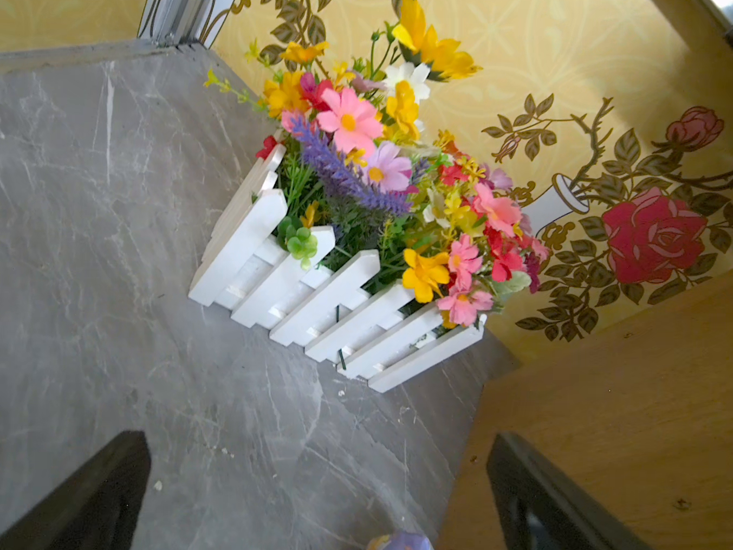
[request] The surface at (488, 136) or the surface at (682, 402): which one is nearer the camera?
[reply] the surface at (682, 402)
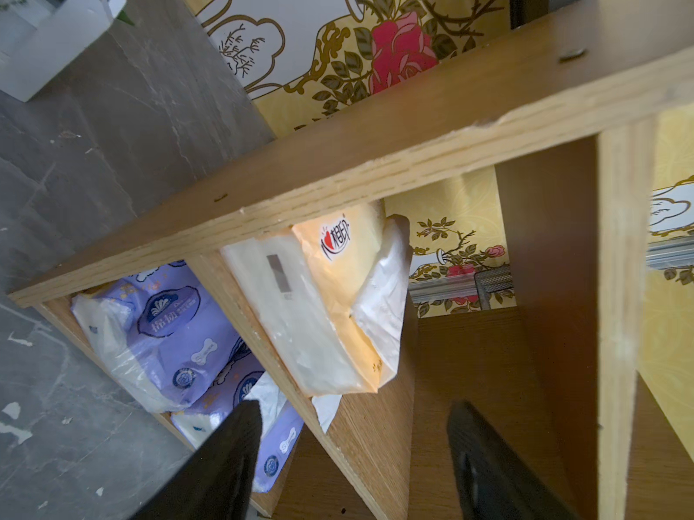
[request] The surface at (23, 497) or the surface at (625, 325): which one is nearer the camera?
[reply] the surface at (625, 325)
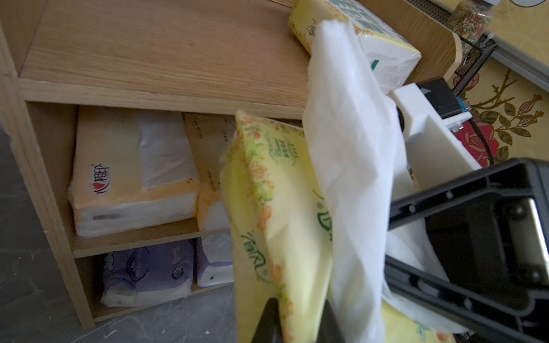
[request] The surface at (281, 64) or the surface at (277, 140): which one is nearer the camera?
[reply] the surface at (277, 140)
